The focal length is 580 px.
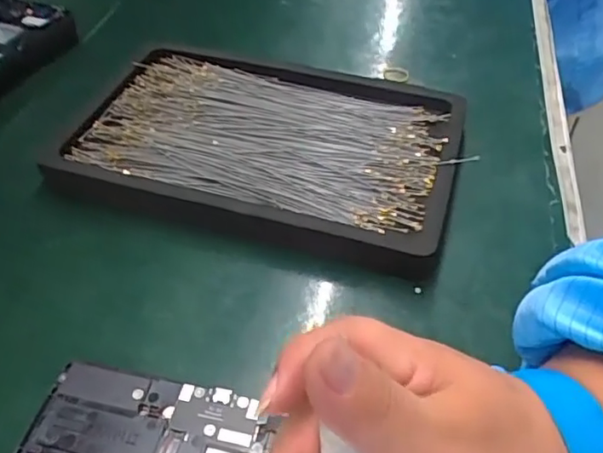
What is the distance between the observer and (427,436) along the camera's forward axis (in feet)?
0.561

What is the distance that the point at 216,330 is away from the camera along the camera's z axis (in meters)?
0.300

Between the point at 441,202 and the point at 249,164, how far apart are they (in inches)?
4.58

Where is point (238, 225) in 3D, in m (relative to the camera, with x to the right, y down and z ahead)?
(-0.036, -0.001, 0.328)

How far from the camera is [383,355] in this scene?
187 millimetres

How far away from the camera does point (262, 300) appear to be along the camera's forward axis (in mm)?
309

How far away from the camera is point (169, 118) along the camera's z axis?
387 millimetres

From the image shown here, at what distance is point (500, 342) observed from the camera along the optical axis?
30.1 cm

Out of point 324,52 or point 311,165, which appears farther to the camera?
point 324,52

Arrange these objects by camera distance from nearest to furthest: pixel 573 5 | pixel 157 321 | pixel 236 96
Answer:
pixel 157 321, pixel 236 96, pixel 573 5

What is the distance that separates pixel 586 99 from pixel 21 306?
0.844 metres

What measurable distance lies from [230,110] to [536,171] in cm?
20.5

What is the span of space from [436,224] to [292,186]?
0.086m

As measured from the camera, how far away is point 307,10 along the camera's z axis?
0.518 metres

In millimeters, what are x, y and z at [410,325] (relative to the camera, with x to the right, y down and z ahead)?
(57, 52, 306)

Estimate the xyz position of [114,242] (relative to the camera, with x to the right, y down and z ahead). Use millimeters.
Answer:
(-108, 9, 338)

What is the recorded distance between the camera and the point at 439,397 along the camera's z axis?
179 mm

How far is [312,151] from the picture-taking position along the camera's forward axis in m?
0.359

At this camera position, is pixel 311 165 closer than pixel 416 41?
Yes

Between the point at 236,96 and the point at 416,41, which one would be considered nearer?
the point at 236,96

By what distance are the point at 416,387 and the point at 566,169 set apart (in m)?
0.260

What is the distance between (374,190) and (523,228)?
9.2 centimetres

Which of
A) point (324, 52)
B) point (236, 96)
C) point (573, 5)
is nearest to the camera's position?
point (236, 96)
